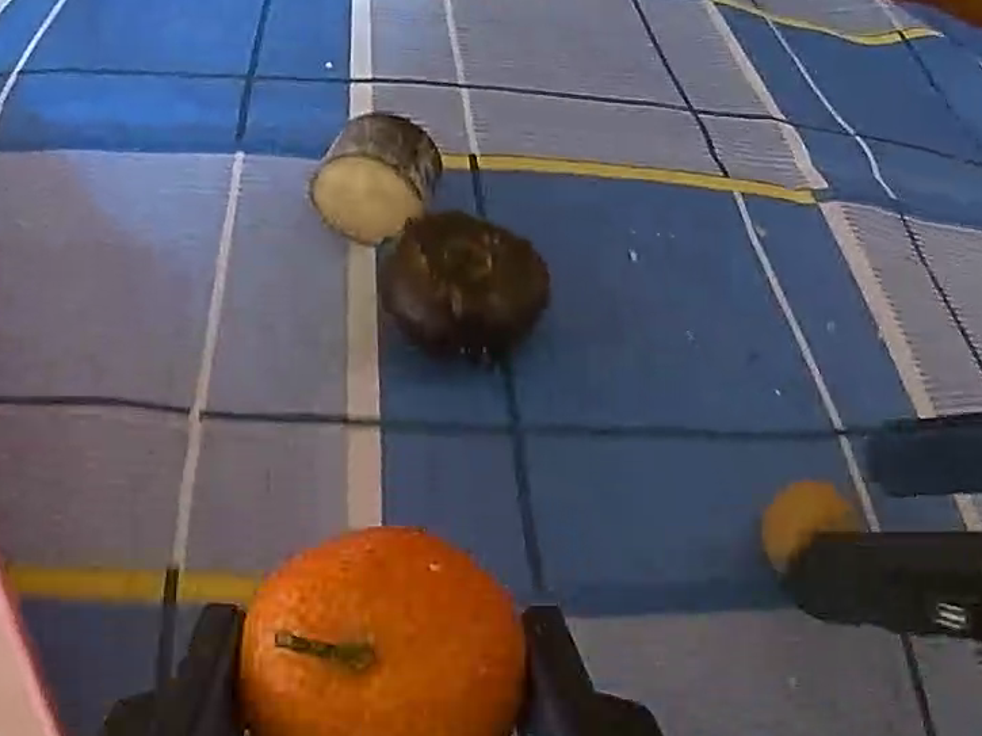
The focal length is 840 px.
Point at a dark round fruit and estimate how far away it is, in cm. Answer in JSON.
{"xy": [462, 283], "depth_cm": 20.3}
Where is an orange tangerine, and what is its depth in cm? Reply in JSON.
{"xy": [381, 667], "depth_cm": 9.5}
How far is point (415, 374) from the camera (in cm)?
21.2
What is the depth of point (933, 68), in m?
0.349
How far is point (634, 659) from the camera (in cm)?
16.8
